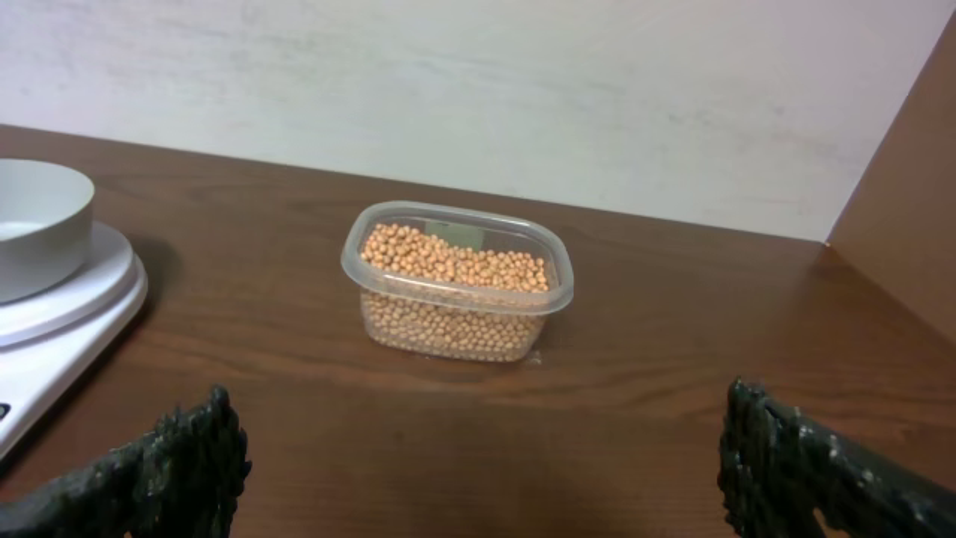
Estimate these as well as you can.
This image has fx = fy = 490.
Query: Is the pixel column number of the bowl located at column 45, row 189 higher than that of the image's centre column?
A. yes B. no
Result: B
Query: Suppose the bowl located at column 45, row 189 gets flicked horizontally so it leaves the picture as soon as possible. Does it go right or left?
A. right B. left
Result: B
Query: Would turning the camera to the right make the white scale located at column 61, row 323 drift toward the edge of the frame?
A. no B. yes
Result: B
